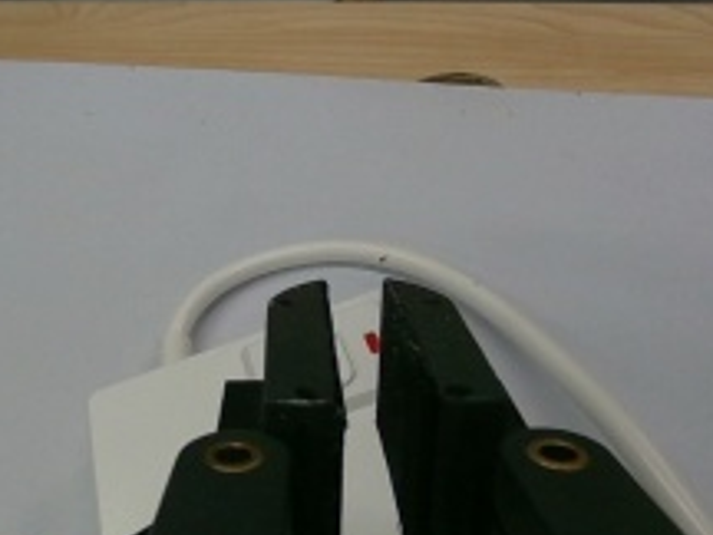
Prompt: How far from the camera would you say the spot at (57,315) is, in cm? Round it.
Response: About 23 cm.

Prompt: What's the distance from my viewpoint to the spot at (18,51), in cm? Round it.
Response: About 41 cm.

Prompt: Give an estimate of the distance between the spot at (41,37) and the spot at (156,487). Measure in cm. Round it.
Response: About 35 cm.

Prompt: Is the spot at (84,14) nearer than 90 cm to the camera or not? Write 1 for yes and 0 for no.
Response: 1

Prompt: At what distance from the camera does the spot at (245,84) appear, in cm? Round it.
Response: About 31 cm.

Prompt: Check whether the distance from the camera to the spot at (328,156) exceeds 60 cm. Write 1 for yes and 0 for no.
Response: 0

